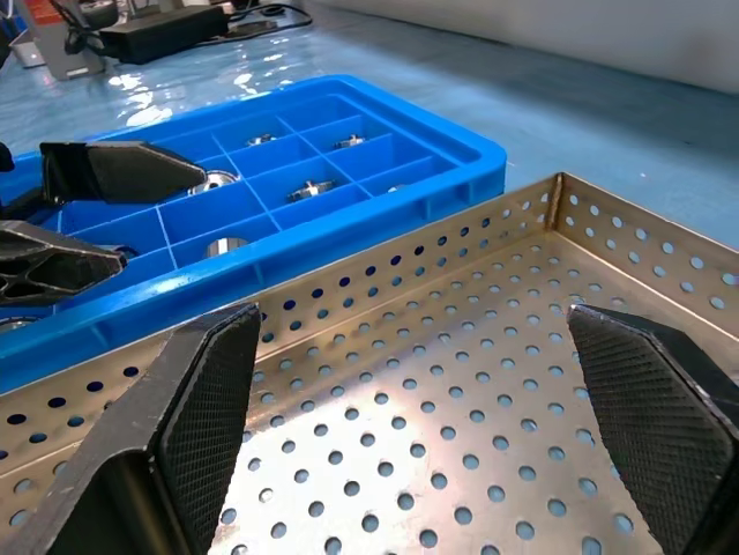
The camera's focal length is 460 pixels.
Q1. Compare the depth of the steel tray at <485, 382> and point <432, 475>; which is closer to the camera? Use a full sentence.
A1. Of the steel tray at <485, 382> and point <432, 475>, the one in front from the camera's view is point <432, 475>.

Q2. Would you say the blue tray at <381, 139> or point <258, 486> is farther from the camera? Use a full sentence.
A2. Of the blue tray at <381, 139> and point <258, 486>, the more remote from the camera is the blue tray at <381, 139>.

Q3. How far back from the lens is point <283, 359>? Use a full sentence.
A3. Measured from the camera, point <283, 359> is 224mm away.

